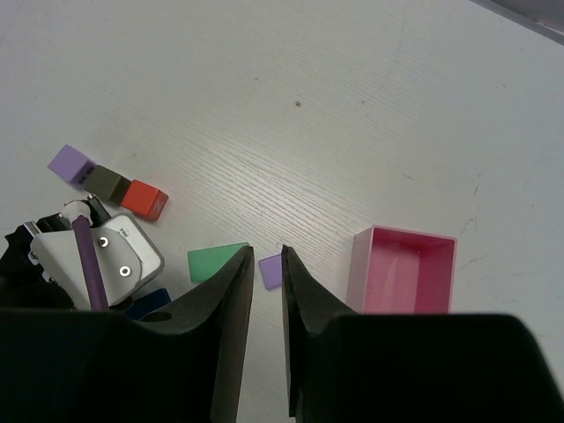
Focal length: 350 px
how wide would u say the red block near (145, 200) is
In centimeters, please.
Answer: 3.7 cm
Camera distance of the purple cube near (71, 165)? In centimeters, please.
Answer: 34.1 cm
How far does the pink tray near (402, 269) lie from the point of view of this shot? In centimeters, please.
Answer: 35.8 cm
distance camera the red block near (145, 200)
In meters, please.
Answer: 0.338 m
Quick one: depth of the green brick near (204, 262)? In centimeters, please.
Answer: 32.9 cm
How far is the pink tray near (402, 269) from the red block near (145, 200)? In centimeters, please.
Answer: 26.9 cm
